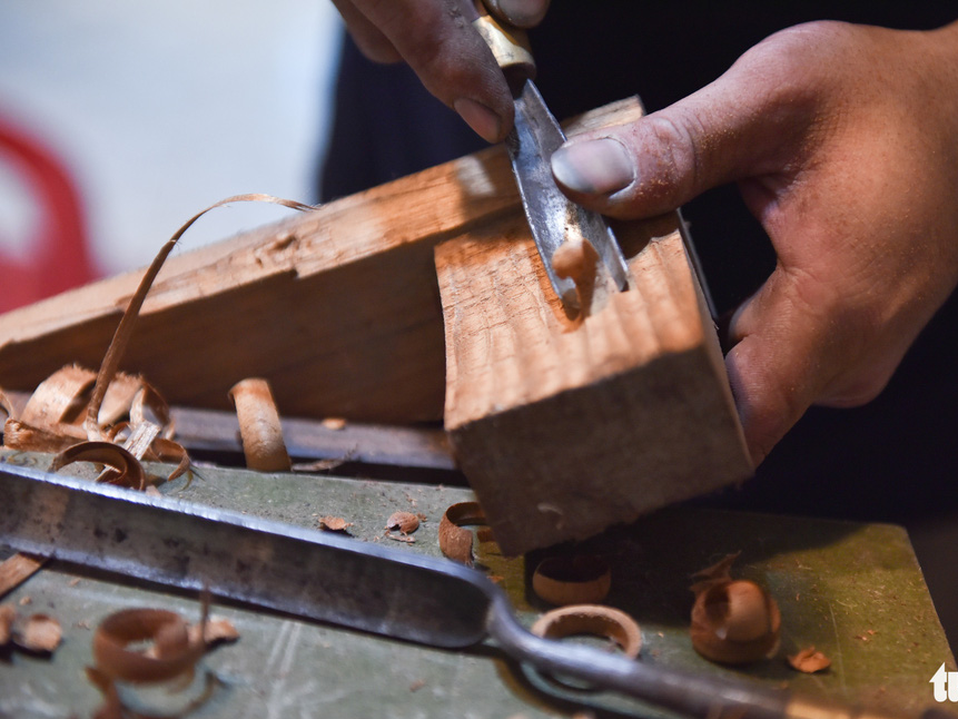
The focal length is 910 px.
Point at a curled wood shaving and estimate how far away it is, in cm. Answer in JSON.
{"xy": [139, 302], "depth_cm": 27.9}
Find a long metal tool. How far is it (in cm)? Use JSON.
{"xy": [537, 168], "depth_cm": 25.5}
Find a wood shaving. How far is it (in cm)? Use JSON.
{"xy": [164, 643], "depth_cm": 21.7}
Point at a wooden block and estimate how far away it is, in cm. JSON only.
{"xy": [582, 387], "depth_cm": 19.6}
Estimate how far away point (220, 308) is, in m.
0.289
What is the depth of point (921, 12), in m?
0.328
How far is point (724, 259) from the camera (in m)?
0.359
